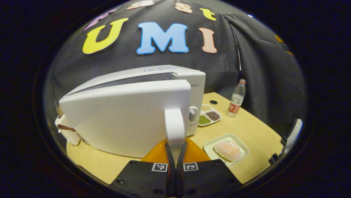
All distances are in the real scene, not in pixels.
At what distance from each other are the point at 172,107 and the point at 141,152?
0.183 metres

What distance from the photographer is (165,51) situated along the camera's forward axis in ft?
1.606

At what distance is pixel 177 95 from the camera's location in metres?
0.120

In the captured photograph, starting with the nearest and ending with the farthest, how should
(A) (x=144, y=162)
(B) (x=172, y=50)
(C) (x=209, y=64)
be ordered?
(A) (x=144, y=162) < (B) (x=172, y=50) < (C) (x=209, y=64)

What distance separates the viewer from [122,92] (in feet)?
0.344

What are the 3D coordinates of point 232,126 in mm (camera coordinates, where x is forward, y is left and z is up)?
(364, -295, -148)

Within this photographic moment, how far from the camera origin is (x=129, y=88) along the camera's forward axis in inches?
4.24

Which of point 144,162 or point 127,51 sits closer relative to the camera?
point 144,162

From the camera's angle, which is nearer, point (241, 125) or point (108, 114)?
point (108, 114)

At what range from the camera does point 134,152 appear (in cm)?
18.9

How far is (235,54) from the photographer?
63.2cm

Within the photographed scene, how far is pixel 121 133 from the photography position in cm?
14.2

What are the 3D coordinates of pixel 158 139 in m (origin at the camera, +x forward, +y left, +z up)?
(0.160, 0.034, -0.087)

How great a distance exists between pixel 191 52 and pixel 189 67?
0.136 meters

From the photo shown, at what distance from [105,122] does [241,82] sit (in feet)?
1.652

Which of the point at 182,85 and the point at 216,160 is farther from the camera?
the point at 182,85

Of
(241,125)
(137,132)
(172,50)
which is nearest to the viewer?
(137,132)

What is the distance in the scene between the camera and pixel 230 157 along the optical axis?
0.658ft

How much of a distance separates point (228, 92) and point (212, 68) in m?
0.350

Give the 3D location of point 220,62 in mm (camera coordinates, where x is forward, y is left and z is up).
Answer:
(640, -409, 390)

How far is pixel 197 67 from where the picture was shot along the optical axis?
24.15 inches

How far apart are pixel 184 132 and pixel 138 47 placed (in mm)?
570

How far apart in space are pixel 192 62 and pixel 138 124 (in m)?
0.614
